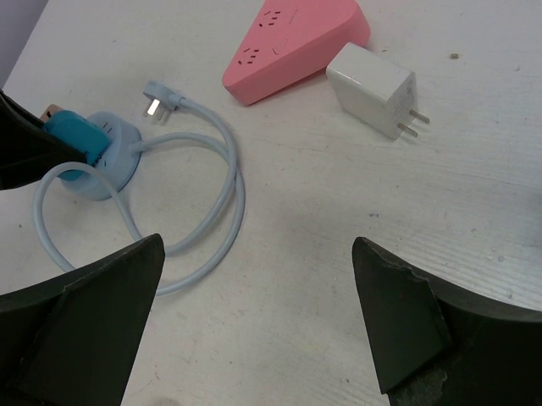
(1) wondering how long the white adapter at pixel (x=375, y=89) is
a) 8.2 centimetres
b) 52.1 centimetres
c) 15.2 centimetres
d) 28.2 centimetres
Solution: a) 8.2 centimetres
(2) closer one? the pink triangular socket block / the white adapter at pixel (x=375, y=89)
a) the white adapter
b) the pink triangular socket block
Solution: a) the white adapter
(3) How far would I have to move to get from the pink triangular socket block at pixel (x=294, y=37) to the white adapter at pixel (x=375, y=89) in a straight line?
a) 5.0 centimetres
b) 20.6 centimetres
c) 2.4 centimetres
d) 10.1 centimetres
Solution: d) 10.1 centimetres
